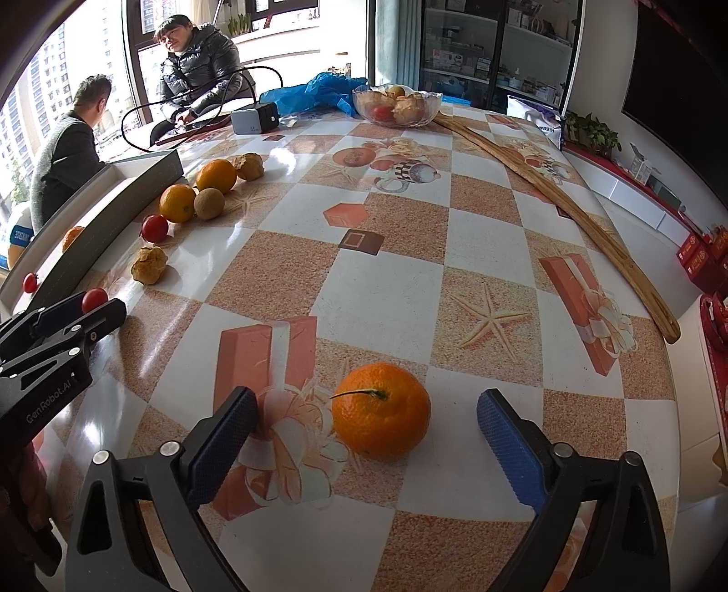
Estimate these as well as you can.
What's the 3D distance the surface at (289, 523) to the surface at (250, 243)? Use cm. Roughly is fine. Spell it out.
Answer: sixteen centimetres
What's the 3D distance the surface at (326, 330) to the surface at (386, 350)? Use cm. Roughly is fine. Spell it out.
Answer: three centimetres
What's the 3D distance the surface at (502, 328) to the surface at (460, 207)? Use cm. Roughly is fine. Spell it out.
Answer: eleven centimetres
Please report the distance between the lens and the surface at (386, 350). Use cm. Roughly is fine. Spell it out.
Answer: thirteen centimetres
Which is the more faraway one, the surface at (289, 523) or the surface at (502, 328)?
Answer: the surface at (502, 328)
